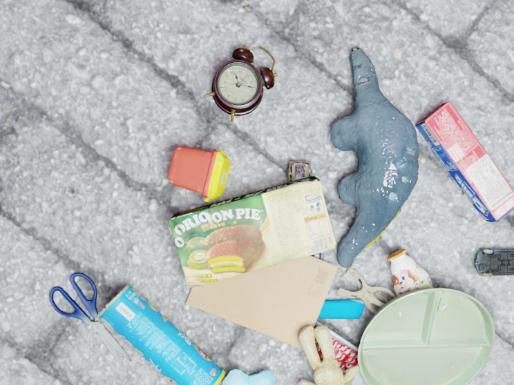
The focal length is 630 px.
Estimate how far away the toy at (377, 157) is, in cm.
101.5
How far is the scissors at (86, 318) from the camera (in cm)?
102.0
